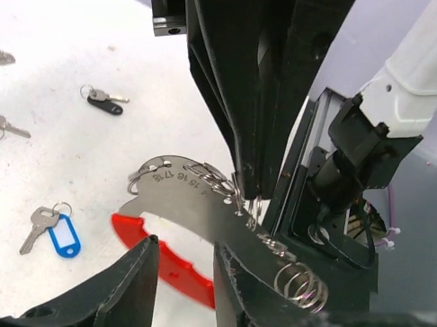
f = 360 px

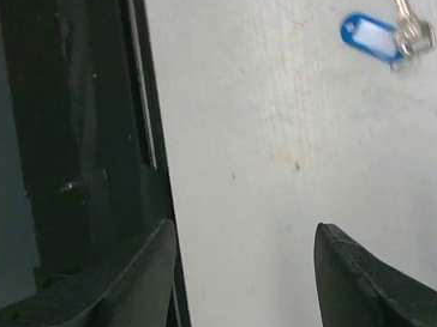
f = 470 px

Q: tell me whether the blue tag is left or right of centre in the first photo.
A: left
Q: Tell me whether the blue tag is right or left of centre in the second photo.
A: right
